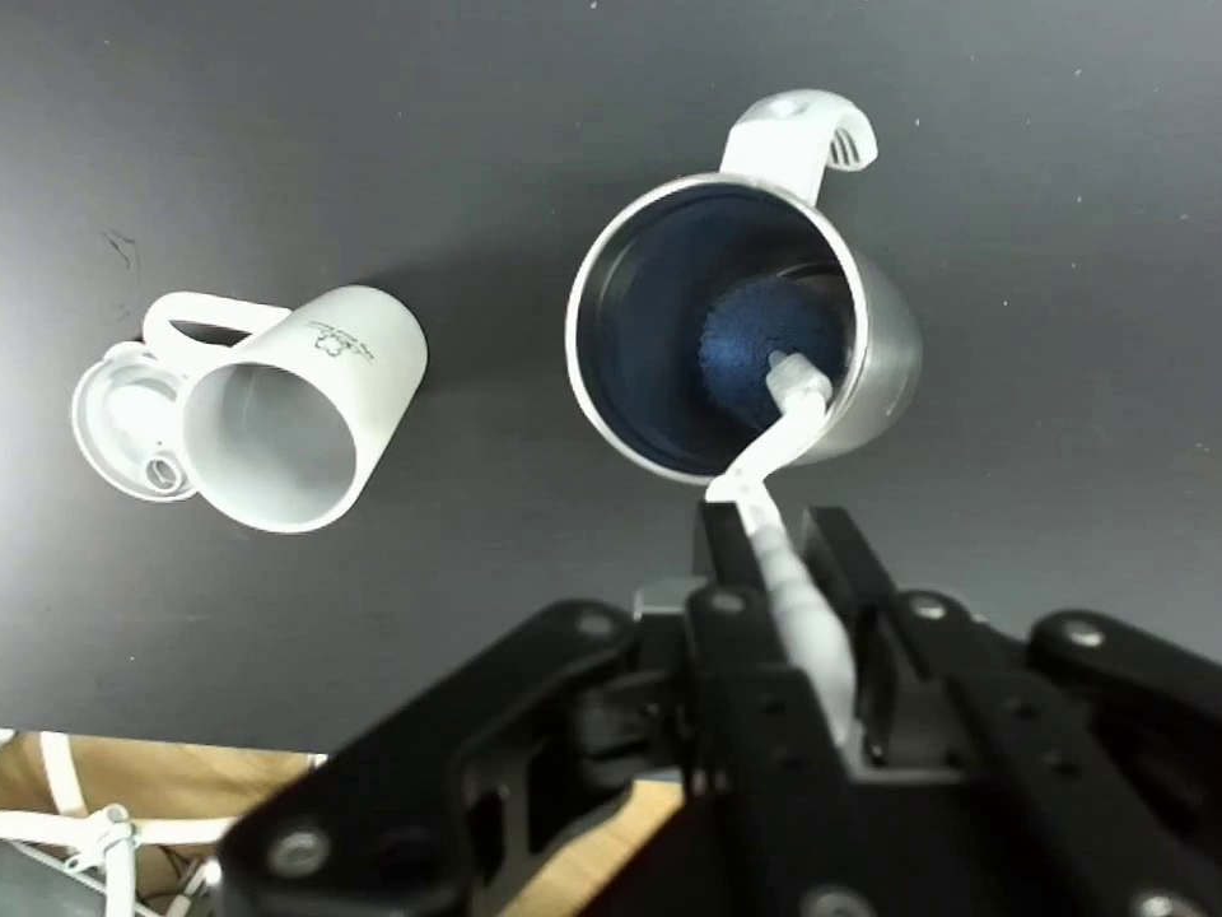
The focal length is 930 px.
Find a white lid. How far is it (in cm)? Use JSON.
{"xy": [125, 392], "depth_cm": 52.7}
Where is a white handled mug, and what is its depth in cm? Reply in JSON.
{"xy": [289, 405], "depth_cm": 46.5}
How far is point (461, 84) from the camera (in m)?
0.442
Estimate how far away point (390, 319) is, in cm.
47.4
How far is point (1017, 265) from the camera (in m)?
0.456
